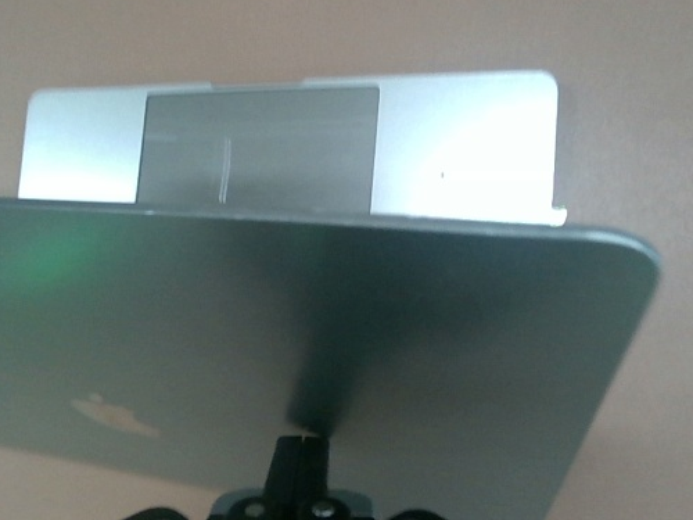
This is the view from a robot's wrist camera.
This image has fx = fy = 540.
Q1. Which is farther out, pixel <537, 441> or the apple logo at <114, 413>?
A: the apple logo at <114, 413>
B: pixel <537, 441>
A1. A: the apple logo at <114, 413>

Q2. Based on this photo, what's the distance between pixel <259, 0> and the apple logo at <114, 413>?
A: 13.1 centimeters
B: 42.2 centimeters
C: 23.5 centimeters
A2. C: 23.5 centimeters

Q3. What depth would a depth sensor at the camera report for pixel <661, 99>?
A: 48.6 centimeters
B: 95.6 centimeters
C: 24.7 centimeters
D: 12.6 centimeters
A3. C: 24.7 centimeters

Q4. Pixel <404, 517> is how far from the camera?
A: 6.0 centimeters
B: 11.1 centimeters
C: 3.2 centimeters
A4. B: 11.1 centimeters

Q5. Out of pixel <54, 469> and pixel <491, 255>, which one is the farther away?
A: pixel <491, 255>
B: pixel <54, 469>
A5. B: pixel <54, 469>

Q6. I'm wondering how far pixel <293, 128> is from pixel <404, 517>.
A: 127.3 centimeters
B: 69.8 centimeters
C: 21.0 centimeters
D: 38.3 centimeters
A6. C: 21.0 centimeters

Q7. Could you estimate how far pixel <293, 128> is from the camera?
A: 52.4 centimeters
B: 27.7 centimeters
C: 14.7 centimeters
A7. B: 27.7 centimeters

